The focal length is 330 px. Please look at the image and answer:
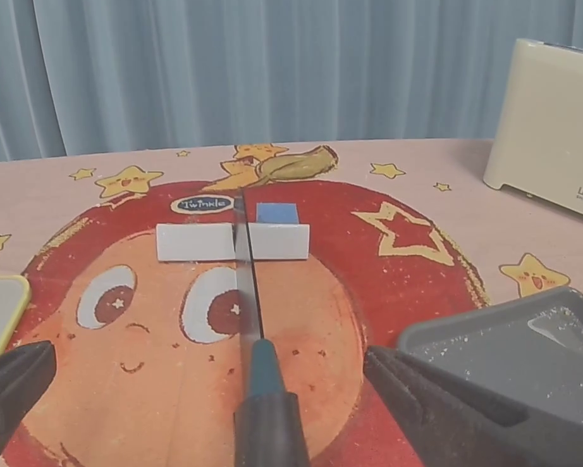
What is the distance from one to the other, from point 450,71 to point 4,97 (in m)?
1.381

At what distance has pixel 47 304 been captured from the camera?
0.194 meters

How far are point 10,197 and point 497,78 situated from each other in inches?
46.64

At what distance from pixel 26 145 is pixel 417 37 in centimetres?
124.0

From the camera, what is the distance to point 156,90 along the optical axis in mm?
836

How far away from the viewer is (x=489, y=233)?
28.8 cm

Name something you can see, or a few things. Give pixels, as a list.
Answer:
- dark grey plate (528,355)
- handle (269,460)

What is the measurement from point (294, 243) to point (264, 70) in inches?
27.28

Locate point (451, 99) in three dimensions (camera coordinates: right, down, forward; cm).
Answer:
(48.2, -37.3, 89.8)

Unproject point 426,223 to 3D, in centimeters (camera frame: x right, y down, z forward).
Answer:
(12.3, -0.7, 30.0)

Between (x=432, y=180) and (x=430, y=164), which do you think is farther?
(x=430, y=164)

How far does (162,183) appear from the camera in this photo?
1.146 ft

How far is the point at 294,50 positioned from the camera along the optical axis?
0.772 metres

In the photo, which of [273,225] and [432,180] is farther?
[432,180]

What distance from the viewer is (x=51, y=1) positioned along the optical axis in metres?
0.584

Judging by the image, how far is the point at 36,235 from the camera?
0.256 meters

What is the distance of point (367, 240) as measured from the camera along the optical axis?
278mm

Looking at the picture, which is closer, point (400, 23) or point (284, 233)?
point (284, 233)
